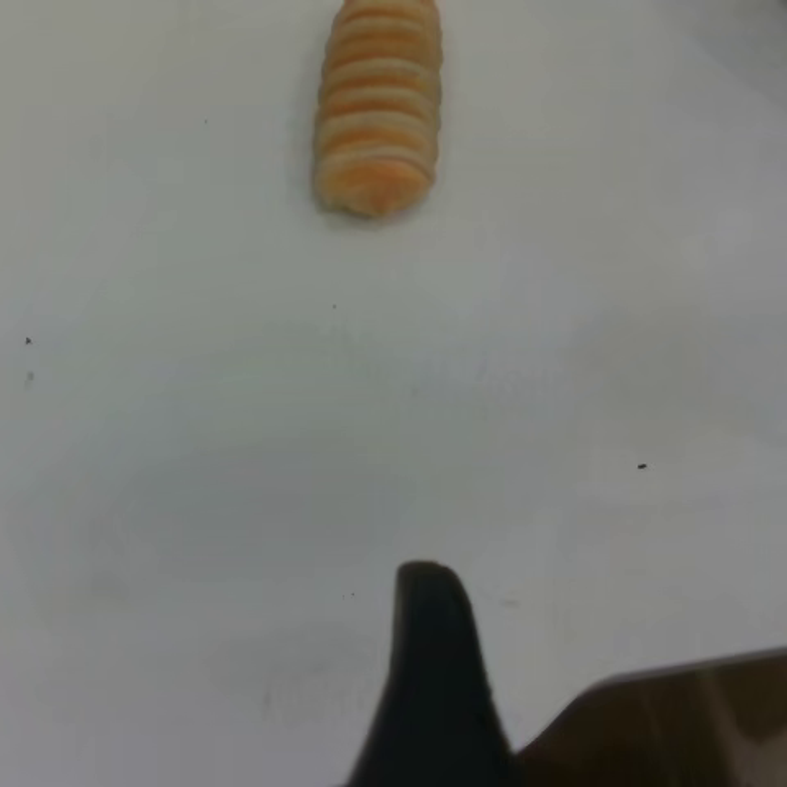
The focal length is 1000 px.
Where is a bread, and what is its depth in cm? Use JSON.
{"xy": [377, 123], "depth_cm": 50.6}
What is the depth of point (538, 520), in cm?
45.3
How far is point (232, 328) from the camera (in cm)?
50.7
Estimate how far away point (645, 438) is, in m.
0.469
